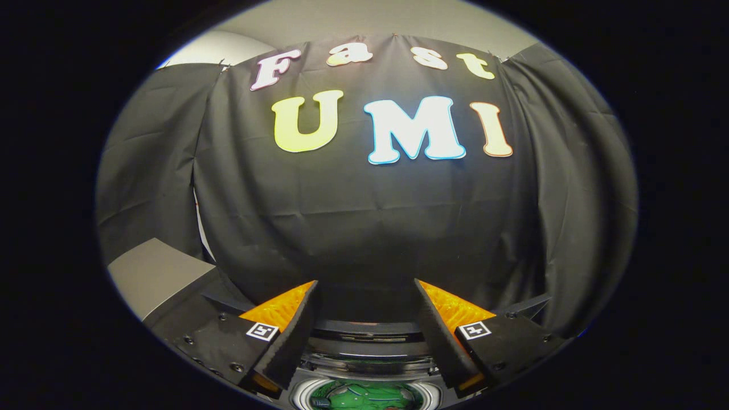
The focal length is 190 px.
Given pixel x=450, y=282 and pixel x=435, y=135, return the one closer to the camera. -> pixel x=435, y=135
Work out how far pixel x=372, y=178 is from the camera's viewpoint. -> about 65.8 centimeters
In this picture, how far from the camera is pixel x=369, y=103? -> about 61.5 centimeters
